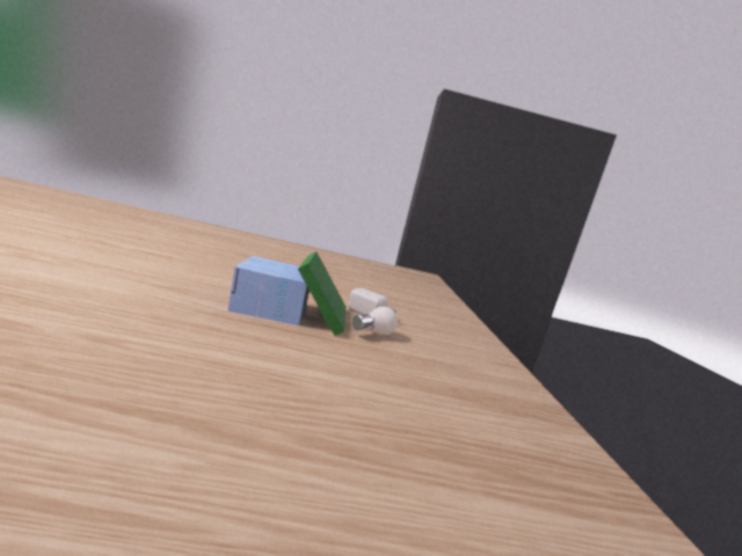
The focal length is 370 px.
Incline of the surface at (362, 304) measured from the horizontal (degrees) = 89
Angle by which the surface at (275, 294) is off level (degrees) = 90
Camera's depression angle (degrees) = 12
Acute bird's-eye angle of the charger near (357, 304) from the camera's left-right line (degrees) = 30
